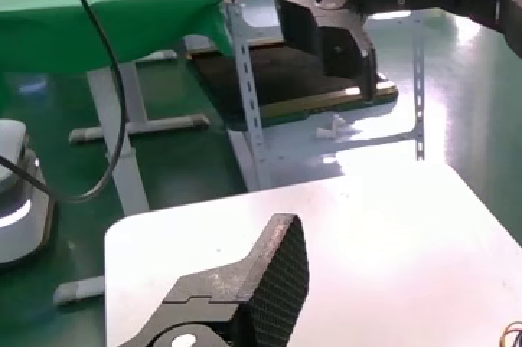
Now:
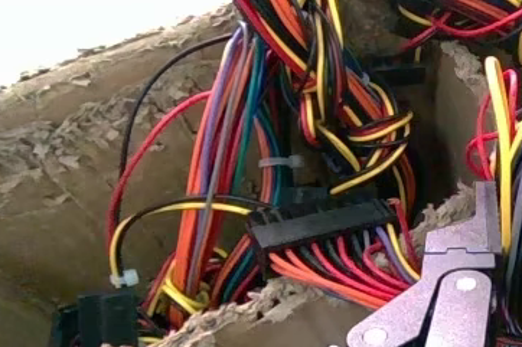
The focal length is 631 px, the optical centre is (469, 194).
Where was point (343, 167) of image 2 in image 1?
out of view
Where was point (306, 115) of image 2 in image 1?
out of view
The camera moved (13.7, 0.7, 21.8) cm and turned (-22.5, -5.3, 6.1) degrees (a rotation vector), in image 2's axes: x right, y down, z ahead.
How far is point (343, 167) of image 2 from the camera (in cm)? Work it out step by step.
Match in image 1: out of view, so can't triangulate
Depth by eye ≈ 21.8 cm
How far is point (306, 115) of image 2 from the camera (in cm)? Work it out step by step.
Match in image 1: out of view, so can't triangulate
Depth by eye ≈ 19.6 cm
